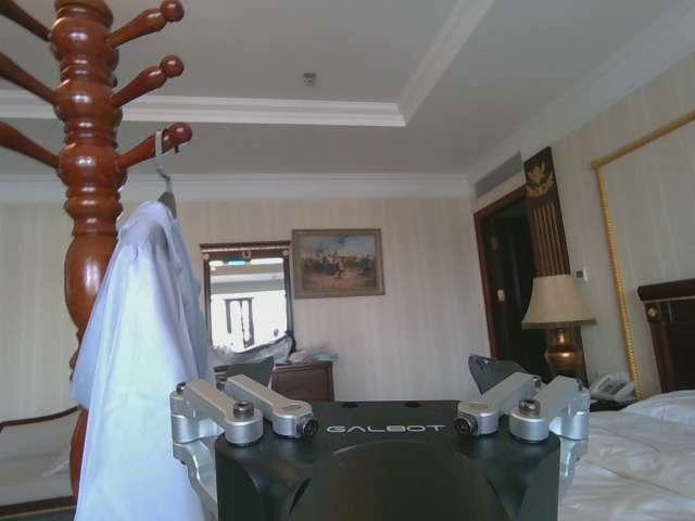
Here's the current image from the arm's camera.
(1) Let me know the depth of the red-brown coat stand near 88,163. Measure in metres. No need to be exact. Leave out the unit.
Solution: 0.6
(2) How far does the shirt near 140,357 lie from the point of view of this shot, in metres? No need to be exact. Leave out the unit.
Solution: 0.3
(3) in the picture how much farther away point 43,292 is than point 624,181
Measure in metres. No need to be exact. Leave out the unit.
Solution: 0.8
